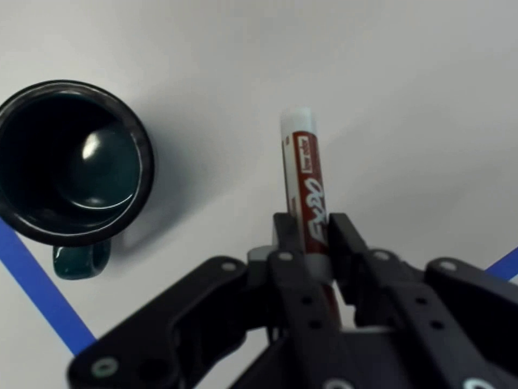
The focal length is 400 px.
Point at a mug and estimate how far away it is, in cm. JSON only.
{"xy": [67, 160], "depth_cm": 32.0}
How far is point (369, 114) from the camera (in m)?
0.353
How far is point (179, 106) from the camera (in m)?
0.333
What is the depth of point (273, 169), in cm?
34.8
